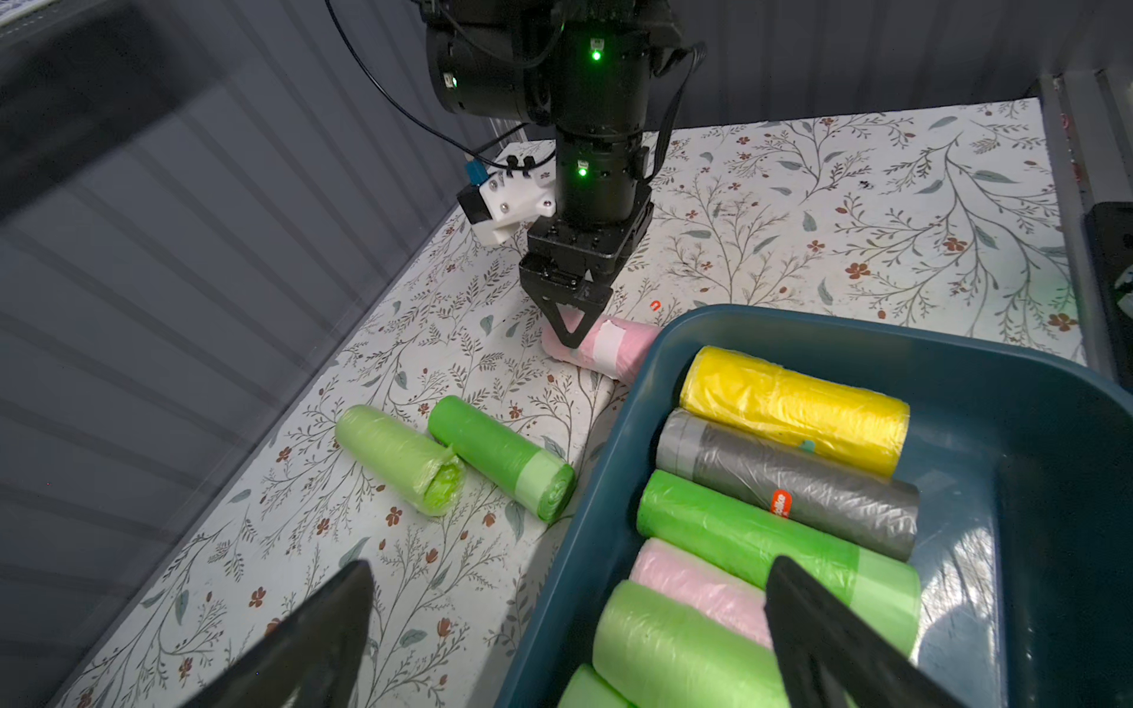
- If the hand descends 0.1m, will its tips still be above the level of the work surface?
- yes
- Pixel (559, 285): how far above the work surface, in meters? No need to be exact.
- It's 0.13m up.
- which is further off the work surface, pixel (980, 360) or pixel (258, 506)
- Pixel (980, 360) is higher.
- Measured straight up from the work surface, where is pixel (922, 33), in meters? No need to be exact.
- Its height is 0.05m.
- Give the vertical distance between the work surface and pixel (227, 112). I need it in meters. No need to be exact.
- It's 0.24m up.
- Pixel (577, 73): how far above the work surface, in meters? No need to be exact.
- It's 0.23m up.
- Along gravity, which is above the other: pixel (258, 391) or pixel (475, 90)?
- Pixel (475, 90) is higher.
